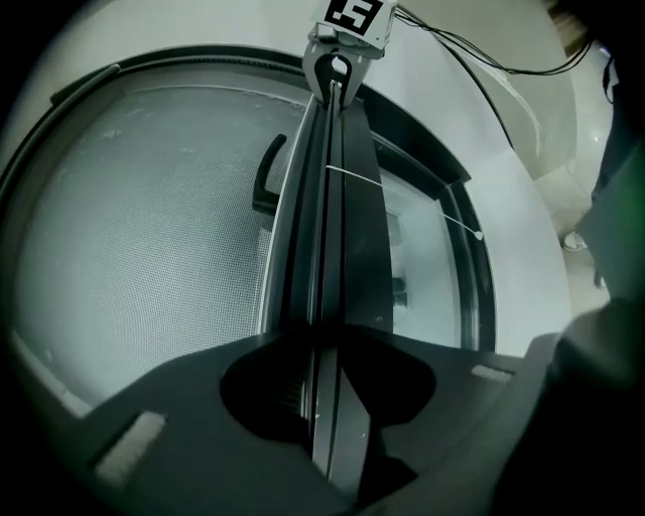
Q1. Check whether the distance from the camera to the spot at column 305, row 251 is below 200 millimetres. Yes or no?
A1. Yes

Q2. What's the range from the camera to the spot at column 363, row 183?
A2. 151 millimetres

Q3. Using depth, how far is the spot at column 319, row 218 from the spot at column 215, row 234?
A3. 132 millimetres

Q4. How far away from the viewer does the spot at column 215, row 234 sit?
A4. 160 millimetres

